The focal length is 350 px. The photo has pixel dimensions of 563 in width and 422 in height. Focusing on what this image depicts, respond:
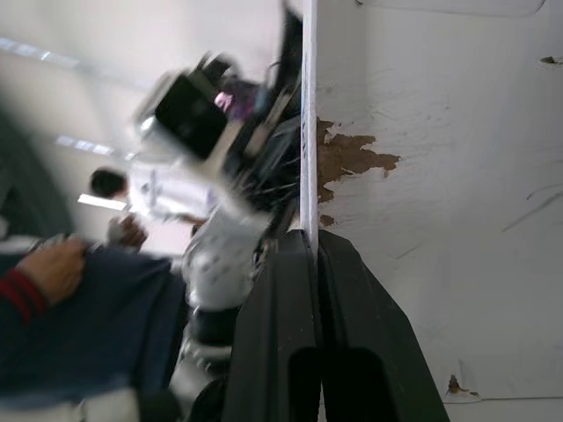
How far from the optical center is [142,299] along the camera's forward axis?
0.971m

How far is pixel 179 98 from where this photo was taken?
0.188 m

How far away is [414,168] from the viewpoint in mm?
124

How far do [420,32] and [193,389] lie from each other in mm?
318

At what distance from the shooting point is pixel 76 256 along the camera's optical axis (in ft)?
3.126

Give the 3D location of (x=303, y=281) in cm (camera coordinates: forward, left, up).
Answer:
(7.0, -0.5, -1.4)

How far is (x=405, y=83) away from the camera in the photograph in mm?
131

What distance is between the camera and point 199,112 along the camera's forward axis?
19.1 centimetres

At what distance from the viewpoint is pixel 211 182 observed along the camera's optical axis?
201mm

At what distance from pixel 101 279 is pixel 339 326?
104.0 centimetres

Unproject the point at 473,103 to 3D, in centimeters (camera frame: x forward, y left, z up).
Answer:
(13.0, -7.5, 4.1)

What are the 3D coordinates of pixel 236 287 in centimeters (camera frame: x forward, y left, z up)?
(30.7, 3.6, -6.8)

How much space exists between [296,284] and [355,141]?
0.239 ft

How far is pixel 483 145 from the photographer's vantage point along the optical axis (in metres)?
0.126

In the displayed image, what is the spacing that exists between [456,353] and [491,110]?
8.9 cm

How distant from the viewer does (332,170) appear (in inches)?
4.86

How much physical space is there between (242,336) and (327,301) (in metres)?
0.018
